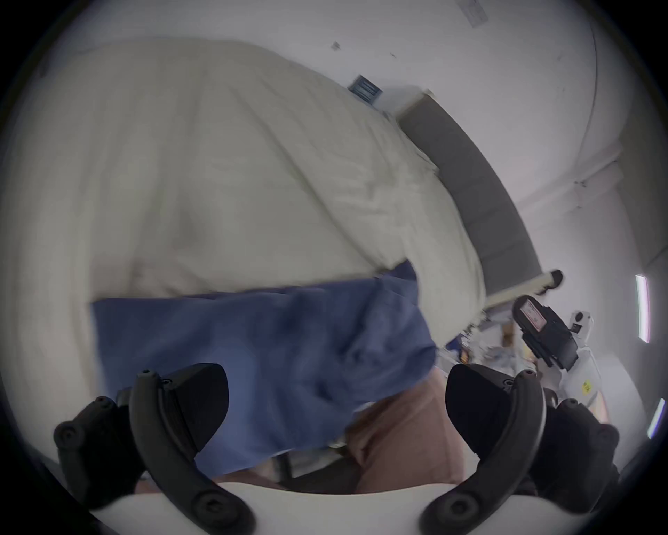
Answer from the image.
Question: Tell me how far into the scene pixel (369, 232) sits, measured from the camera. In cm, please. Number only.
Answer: 34.8

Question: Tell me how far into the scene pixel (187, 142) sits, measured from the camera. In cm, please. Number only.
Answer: 17.9

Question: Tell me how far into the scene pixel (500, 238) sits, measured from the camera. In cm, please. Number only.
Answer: 63.2

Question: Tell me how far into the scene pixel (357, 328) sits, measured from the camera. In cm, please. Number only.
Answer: 22.6

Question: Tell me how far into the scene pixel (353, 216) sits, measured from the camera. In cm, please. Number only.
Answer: 33.6

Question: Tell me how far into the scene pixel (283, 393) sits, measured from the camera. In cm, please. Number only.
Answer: 16.8

